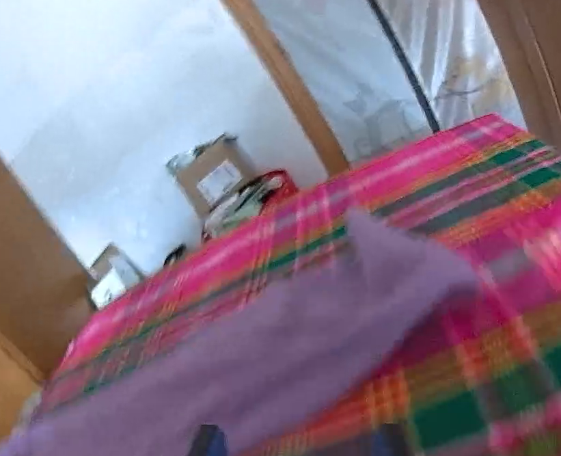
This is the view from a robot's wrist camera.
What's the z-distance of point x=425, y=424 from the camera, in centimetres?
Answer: 20 centimetres
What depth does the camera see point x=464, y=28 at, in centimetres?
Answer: 146 centimetres
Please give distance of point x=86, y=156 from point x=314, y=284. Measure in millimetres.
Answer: 1265 millimetres
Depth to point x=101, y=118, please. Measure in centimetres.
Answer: 132 centimetres
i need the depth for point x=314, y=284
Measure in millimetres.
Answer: 370 millimetres
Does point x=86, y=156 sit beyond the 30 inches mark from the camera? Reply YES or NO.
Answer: YES
